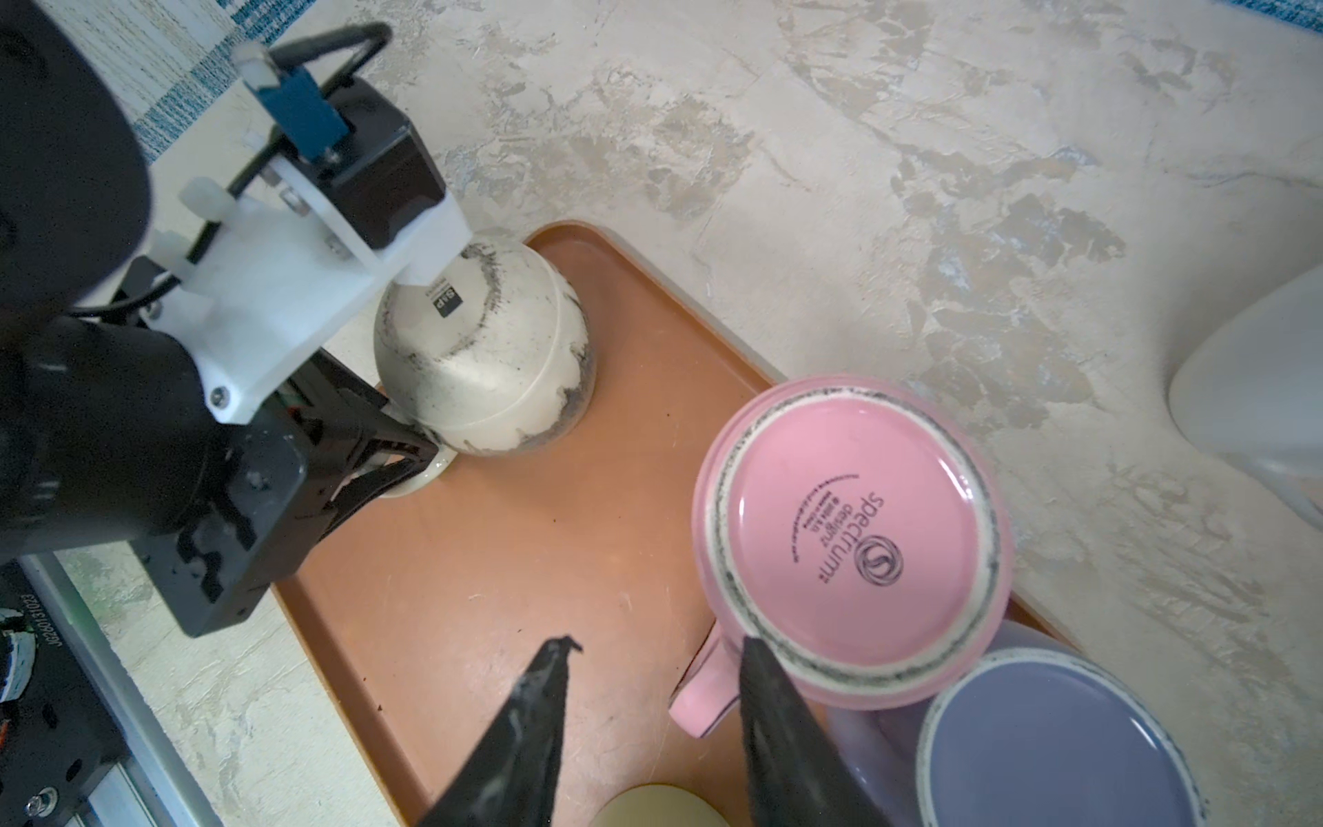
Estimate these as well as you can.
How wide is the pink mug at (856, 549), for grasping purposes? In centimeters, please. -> 8.0 centimeters.
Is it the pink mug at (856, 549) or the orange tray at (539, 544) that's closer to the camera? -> The pink mug.
